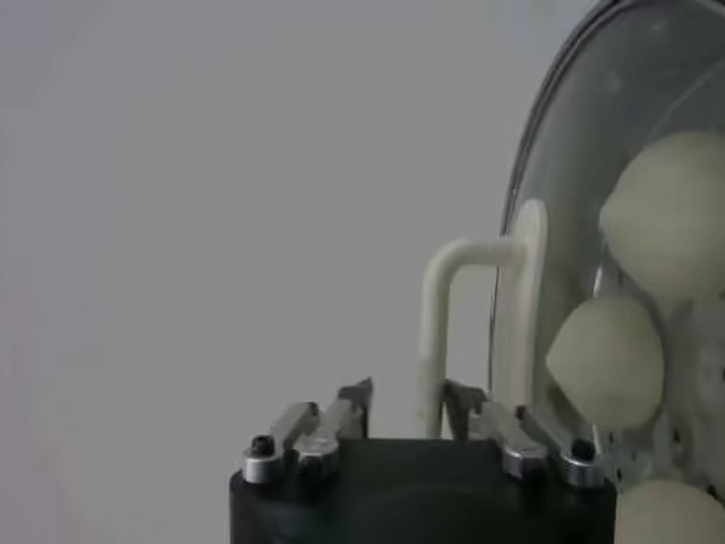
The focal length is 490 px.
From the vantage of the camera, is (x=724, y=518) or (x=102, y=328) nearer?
(x=724, y=518)

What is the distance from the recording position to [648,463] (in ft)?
0.856

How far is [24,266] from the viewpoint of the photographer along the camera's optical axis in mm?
563

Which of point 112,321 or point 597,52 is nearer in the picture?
point 597,52

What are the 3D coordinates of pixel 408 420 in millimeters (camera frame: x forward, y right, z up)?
(544, 52, -167)

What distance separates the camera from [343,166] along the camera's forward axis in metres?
0.549

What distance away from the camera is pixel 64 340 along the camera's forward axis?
55.6cm

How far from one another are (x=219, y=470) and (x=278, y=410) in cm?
9.3

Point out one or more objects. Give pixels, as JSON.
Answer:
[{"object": "handle", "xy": [434, 325]}]

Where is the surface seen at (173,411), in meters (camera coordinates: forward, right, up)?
(0.549, -0.209, -0.155)

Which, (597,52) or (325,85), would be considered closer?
(597,52)

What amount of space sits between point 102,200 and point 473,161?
1.376ft

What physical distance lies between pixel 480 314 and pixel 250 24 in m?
0.418

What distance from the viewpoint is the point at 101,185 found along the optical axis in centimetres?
56.2

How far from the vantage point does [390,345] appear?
0.545 m

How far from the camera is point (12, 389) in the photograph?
21.92 inches

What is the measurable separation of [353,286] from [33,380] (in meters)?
0.370

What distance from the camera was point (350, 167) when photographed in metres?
0.549
